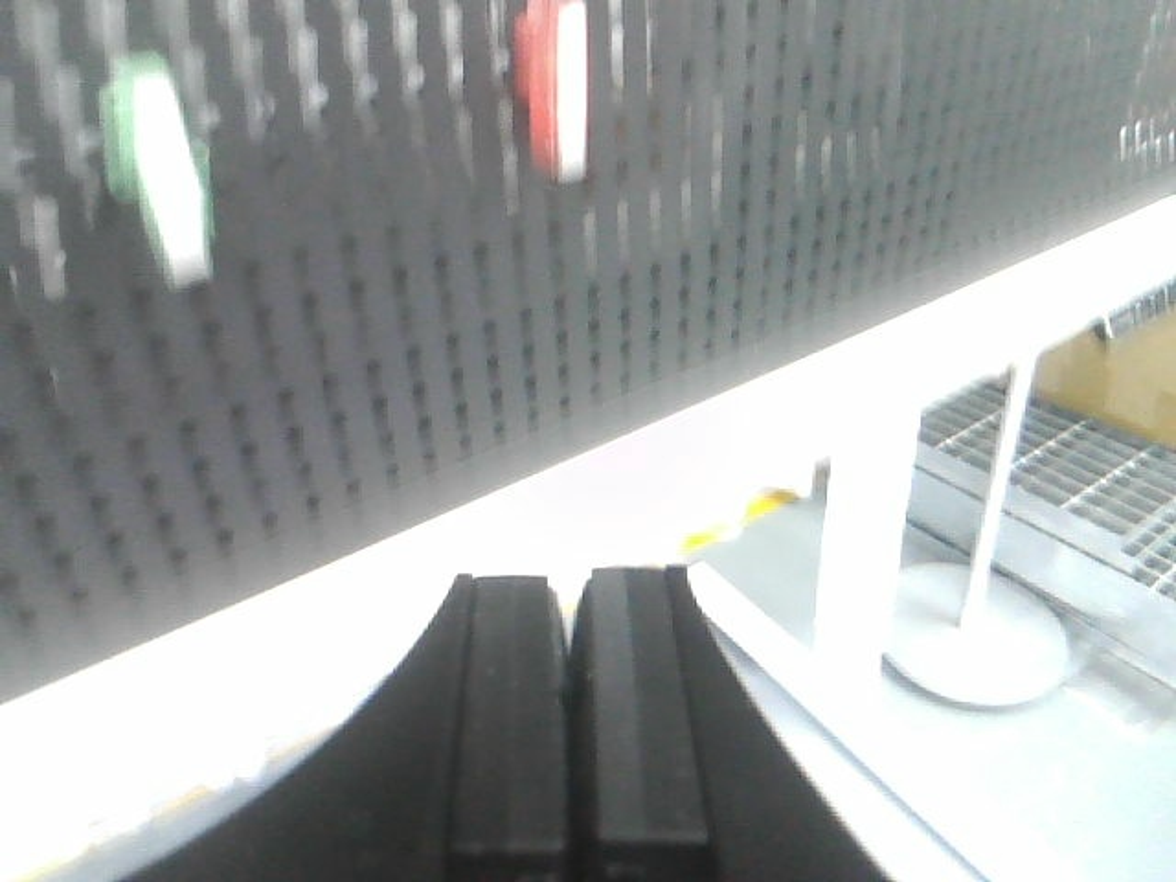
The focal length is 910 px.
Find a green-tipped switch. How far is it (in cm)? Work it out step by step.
Position in the image: (157, 169)
Edge pixels: (145, 53), (168, 280)
Size in pixels = √((168 − 145)² + (280 − 53)²) = 228 px
Physical size ≈ 6.3 cm
Distance from the camera = focal length × physical size ÷ size in pixels = 910 × 6.3 ÷ 228 = 25.1 cm
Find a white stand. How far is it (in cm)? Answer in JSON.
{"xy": [978, 642], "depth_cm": 134.1}
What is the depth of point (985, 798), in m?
1.162
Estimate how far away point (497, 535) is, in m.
0.373
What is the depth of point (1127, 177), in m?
0.563
